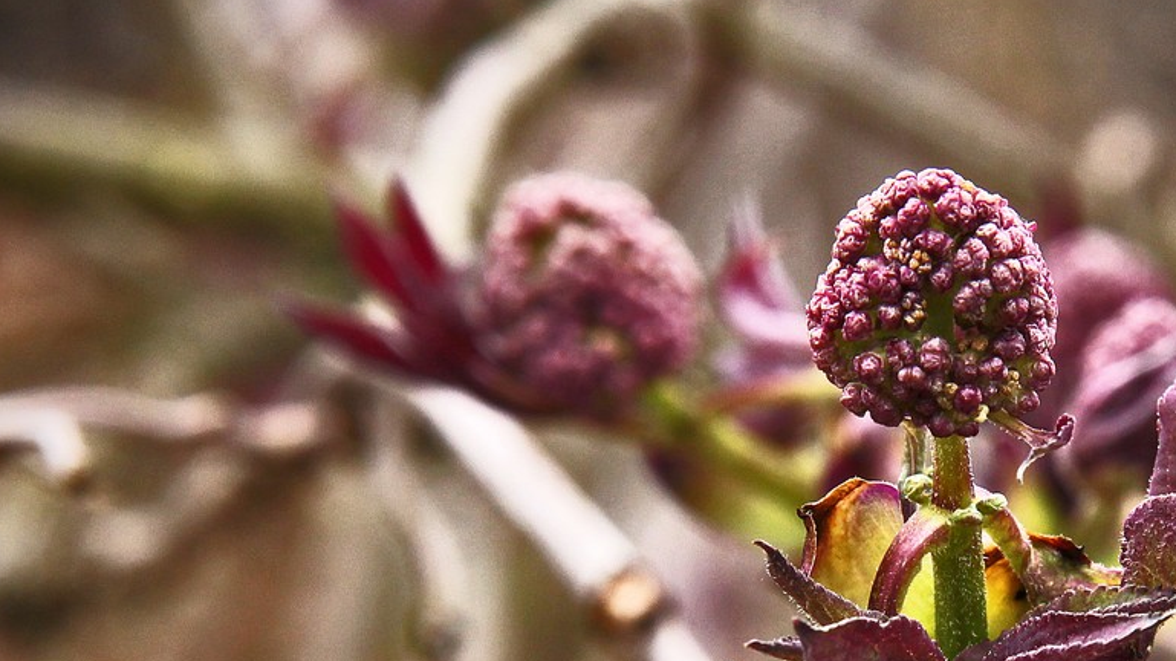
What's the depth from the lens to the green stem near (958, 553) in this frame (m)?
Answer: roughly 0.169 m
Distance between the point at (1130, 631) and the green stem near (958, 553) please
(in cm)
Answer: roughly 1.4 cm
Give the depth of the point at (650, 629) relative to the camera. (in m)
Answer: roughly 0.224 m
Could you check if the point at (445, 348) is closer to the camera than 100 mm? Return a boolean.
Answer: false
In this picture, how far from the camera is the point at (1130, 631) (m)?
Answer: roughly 0.164 m
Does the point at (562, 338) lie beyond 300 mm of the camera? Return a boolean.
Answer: false
